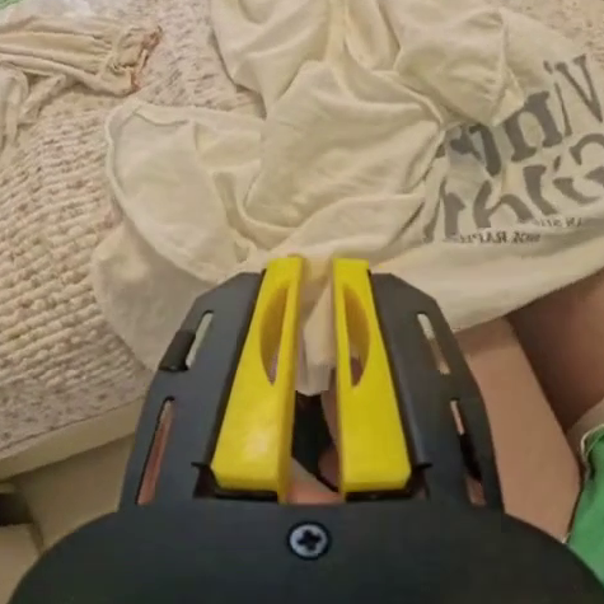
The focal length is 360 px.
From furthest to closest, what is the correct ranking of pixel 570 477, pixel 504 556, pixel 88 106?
pixel 88 106 → pixel 570 477 → pixel 504 556

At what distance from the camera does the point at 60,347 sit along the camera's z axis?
0.270 meters

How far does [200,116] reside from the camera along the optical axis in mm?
273

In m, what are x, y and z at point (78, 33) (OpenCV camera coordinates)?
(-0.280, -0.312, 0.309)

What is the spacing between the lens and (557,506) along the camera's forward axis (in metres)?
0.201

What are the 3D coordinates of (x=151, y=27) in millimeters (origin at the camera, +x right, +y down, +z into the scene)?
(-187, -319, 329)

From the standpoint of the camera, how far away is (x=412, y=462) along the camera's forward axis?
0.066 meters

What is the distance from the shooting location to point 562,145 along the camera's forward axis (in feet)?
0.831

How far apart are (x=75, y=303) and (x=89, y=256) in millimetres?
40

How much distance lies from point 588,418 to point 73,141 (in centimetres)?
55.2

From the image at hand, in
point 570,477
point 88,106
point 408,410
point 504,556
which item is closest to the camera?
point 504,556

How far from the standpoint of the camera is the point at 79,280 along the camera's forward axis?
0.254 metres

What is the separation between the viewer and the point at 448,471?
0.063 metres

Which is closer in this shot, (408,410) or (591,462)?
(408,410)

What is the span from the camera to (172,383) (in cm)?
8.1

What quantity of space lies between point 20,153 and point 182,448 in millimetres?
364

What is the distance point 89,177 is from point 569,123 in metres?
0.441

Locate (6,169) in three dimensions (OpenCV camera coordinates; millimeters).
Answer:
(-291, -118, 268)

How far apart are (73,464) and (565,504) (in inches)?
39.27

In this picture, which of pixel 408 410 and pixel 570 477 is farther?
pixel 570 477

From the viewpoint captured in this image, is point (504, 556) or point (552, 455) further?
point (552, 455)

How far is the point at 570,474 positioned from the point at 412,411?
26.2 cm

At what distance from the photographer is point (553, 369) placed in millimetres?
288
